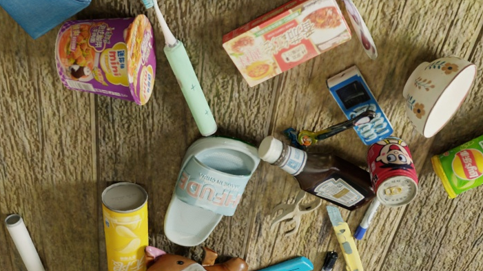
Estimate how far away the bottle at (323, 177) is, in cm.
95.1
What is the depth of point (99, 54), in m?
0.74
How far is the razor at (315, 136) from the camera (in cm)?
90.7
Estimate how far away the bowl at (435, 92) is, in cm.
85.2
